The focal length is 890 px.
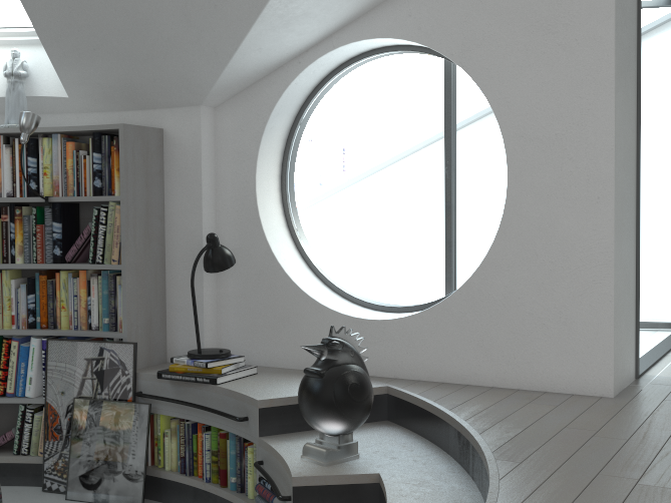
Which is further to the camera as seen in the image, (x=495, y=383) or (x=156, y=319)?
(x=156, y=319)

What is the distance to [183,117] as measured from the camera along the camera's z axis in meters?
5.08

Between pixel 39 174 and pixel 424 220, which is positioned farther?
pixel 424 220

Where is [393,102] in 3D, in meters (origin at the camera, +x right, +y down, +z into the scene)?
(2.36, -6.05, 36.11)

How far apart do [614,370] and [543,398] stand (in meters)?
0.36

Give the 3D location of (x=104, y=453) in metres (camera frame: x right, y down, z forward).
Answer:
(-1.25, 1.09, 4.82)

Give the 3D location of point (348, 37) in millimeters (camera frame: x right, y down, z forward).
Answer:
(69, -1129, 4685)

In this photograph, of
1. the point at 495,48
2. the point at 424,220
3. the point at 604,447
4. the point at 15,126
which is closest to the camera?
the point at 604,447

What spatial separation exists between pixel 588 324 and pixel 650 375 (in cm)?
76

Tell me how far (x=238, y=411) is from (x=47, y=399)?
1360 mm

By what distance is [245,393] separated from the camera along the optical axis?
14.0 ft

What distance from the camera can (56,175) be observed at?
5.03 m

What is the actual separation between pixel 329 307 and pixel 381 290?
2032 centimetres

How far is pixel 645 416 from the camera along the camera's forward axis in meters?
3.71

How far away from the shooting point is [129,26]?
14.9 feet

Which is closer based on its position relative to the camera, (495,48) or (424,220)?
(495,48)

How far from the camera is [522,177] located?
426 centimetres

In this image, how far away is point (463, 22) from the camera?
437 cm

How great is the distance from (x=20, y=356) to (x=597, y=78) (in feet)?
11.4

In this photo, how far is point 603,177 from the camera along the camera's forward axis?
160 inches

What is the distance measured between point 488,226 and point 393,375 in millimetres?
37288

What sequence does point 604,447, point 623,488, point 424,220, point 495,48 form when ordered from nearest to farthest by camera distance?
point 623,488, point 604,447, point 495,48, point 424,220

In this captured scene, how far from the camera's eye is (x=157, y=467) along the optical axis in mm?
4867
